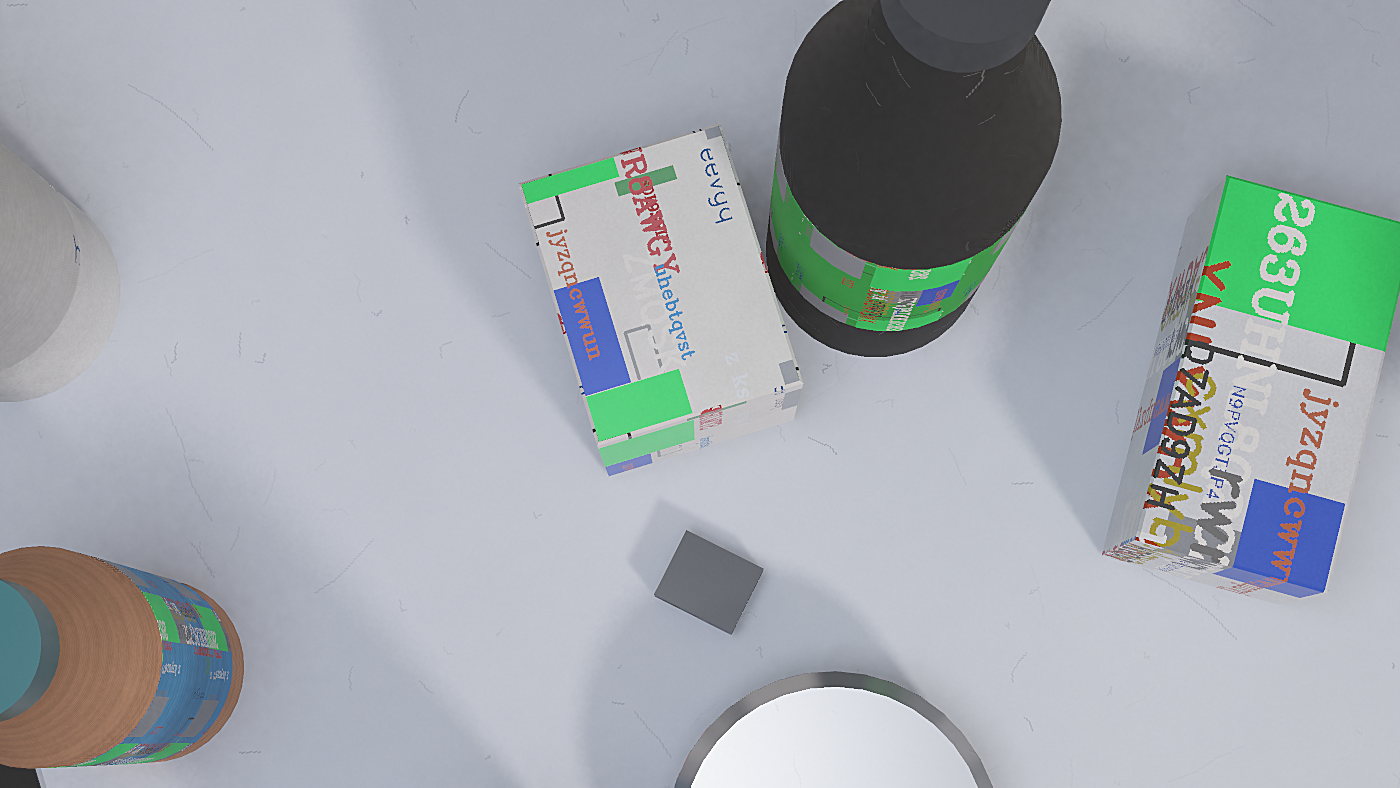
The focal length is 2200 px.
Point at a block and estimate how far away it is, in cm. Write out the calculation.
Position in the image: (708, 582)
Endpoints: (670, 563), (747, 601)
Size in pixels = √((747 − 670)² + (601 − 563)²) = 86 px
Real size ≈ 2.3 cm
Depth = focal length × real size ÷ size in pixels = 2200 × 2.3 ÷ 86 = 58.8 cm
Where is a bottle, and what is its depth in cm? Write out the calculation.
Position in the image: (906, 164)
Endpoints: (776, 158), (1038, 187)
Size in pixels = √((1038 − 776)² + (187 − 158)²) = 264 px
Real size ≈ 5.8 cm
Depth = focal length × real size ÷ size in pixels = 2200 × 5.8 ÷ 264 = 48.3 cm
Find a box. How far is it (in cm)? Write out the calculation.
Position in the image: (1259, 393)
Endpoints: (1211, 585), (1310, 198)
Size in pixels = √((1310 − 1211)² + (585 − 198)²) = 399 px
Real size ≈ 10.3 cm
Depth = focal length × real size ÷ size in pixels = 2200 × 10.3 ÷ 399 = 56.8 cm
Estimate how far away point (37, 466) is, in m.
0.600
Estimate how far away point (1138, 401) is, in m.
0.602
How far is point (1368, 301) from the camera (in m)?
0.556
